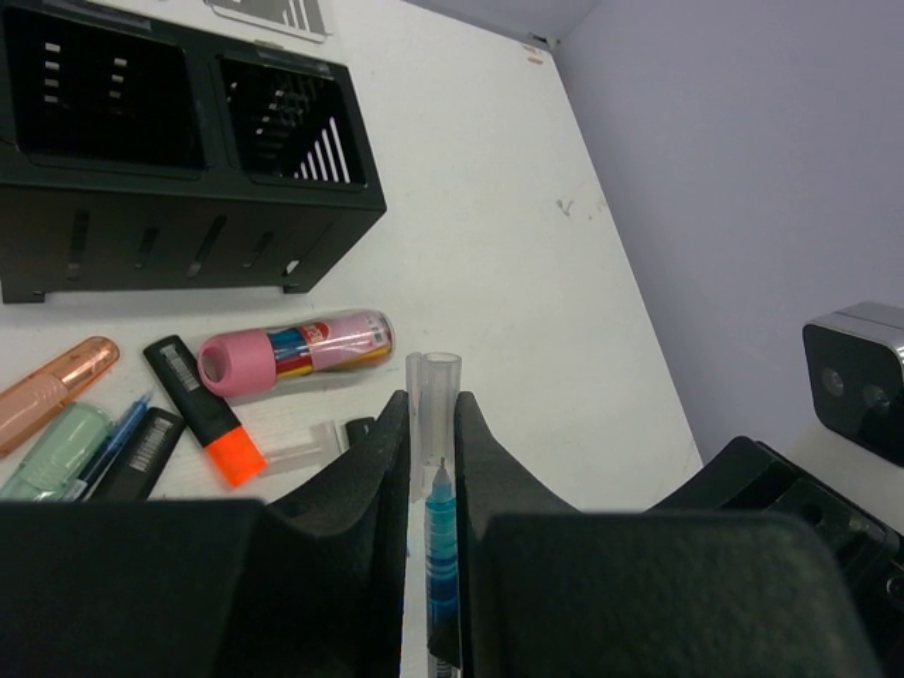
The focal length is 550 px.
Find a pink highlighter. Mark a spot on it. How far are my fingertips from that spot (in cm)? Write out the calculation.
Where the fingertips would meet: at (430, 434), depth ≈ 14.8 cm
Pink highlighter: at (240, 363), depth ≈ 34.3 cm
Ahead = object depth - fingertip depth = 34.3 - 14.8 = 19.5 cm
Right of the fingertips ≈ -12.9 cm
Down from the fingertips ≈ -1.1 cm
Total distance = sqrt(ahead^2 + right^2 + down^2) = sqrt(19.5^2 + (-12.9)^2 + (-1.1)^2) = 23.4 cm
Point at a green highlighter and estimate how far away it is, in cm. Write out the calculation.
Pixel: (64, 448)
Edges: (36, 444), (77, 474)
Size in pixels = sqrt((77 - 36)^2 + (474 - 444)^2) = 51 px
Real size ≈ 2.6 cm
Distance = focal length * real size / size in pixels = 550 * 2.6 / 51 = 28.0 cm
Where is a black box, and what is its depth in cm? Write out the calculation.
Pixel: (174, 156)
Edges: (192, 30), (192, 287)
Size in pixels = 287 - 30 = 257 px
Real size ≈ 15.0 cm
Distance = focal length * real size / size in pixels = 550 * 15.0 / 257 = 32.1 cm
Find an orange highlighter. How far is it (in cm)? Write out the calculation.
Pixel: (30, 403)
Edges: (34, 372), (63, 407)
Size in pixels = sqrt((63 - 34)^2 + (407 - 372)^2) = 45 px
Real size ≈ 2.4 cm
Distance = focal length * real size / size in pixels = 550 * 2.4 / 45 = 29.3 cm
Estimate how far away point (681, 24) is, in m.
0.70
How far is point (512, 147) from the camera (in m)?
0.66
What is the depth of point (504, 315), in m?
0.56
